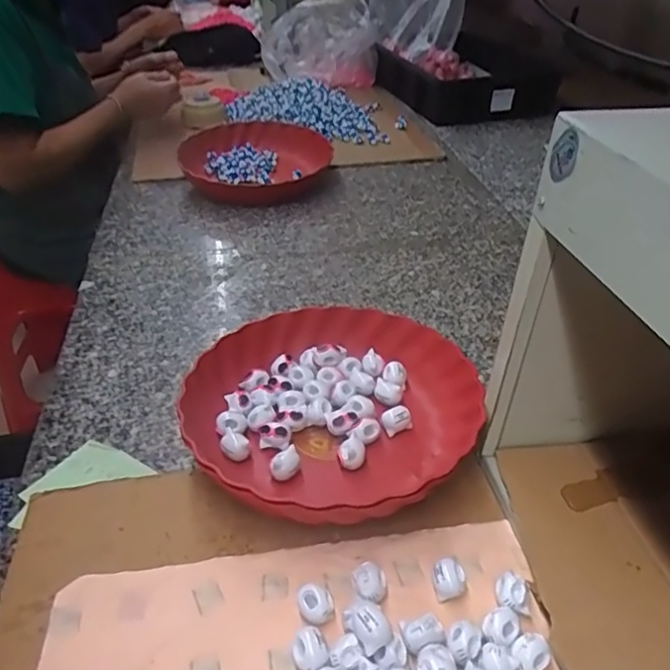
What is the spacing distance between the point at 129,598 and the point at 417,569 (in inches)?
7.63

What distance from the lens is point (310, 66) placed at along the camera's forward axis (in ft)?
4.003

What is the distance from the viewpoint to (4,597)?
383 millimetres

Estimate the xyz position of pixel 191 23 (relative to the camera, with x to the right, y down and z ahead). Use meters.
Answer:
(-0.336, -0.731, 1.365)

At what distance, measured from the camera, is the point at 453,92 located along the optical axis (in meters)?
1.089

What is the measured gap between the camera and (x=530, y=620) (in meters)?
0.368

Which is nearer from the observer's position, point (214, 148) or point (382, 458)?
point (382, 458)

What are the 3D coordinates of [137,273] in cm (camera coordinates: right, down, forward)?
(-23.8, -7.5, 70.0)

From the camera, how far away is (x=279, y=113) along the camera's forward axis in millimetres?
1064

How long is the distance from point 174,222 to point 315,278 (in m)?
0.238

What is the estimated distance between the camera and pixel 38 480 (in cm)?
45.7

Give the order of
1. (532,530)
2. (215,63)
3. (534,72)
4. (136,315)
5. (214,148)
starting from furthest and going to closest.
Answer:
(215,63), (534,72), (214,148), (136,315), (532,530)

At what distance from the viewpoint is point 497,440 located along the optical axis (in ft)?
1.486

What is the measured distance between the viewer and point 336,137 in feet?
3.395

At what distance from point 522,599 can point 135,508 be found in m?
0.280

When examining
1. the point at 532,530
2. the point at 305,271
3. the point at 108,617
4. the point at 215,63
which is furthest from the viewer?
the point at 215,63

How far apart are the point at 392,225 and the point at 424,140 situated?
30.7 centimetres

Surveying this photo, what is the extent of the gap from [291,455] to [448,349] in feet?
0.562

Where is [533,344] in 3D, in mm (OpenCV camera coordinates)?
(138, 7, 403)

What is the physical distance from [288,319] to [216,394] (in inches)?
4.23

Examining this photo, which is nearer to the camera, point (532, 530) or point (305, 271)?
point (532, 530)

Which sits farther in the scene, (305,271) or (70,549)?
(305,271)

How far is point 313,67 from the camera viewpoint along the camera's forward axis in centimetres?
121.8
